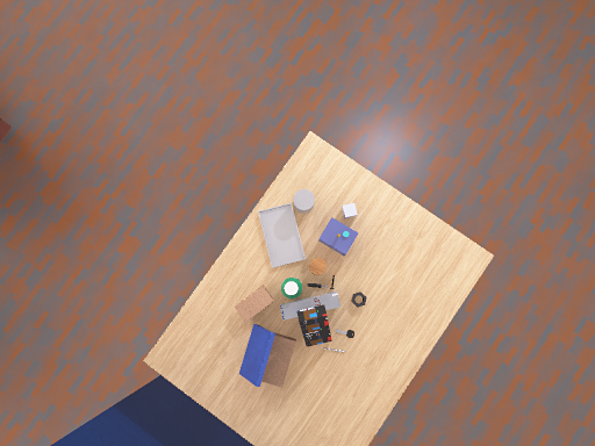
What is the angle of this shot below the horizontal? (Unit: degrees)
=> About 83°.
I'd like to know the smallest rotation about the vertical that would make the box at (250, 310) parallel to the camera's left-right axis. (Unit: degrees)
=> About 37°.
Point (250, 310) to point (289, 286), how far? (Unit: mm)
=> About 139 mm.
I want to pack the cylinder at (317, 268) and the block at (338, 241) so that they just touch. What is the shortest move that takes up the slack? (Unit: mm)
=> About 37 mm.
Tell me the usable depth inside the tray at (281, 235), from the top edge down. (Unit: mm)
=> About 8 mm.
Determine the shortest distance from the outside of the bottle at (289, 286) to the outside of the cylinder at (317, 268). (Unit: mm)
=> About 34 mm.
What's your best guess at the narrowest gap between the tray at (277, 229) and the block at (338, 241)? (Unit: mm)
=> About 41 mm.
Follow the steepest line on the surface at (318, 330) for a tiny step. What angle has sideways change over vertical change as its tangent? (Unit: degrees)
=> About 31°.
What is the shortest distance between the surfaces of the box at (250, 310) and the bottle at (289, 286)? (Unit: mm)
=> About 29 mm.
